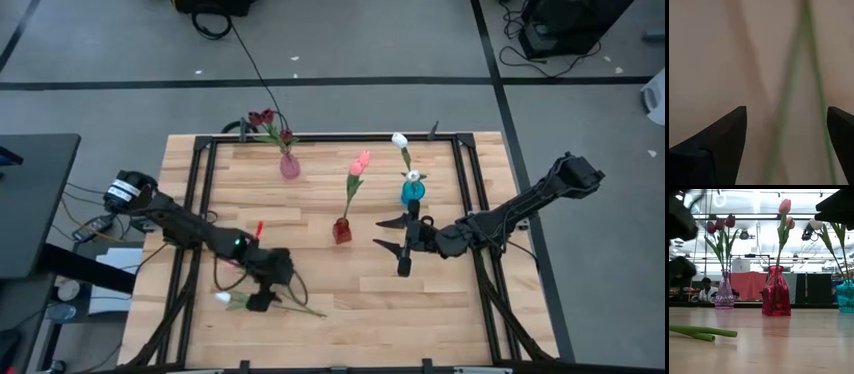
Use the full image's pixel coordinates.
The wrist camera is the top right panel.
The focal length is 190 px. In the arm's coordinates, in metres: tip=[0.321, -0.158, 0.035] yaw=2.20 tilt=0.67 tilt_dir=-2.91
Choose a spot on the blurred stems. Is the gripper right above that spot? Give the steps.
Blurred stems: pixel (789, 94)
Going straight down, the gripper lands at: (772, 120)
Offset right in the picture ~ 0.015 m
Offset up in the picture ~ 0.021 m
Picture right, in the arm's axes = (cos(yaw), sin(yaw)) = (cos(2.20), sin(2.20)) = (-0.589, 0.808)
Picture up, in the arm's axes = (-sin(yaw), cos(yaw)) = (-0.808, -0.589)
Move = offset right * picture right + offset up * picture up = 0.015 * (-0.589, 0.808) + 0.021 * (-0.808, -0.589) = (-0.026, 0.000) m
New position = tip + move = (0.321, -0.158) + (-0.026, 0.000) = (0.295, -0.158) m
Distance to move = sqrt((-0.026)**2 + 0.000**2) = 0.026 m
Lined up (within 0.02 m)? 0.026 >= 0.02, so no
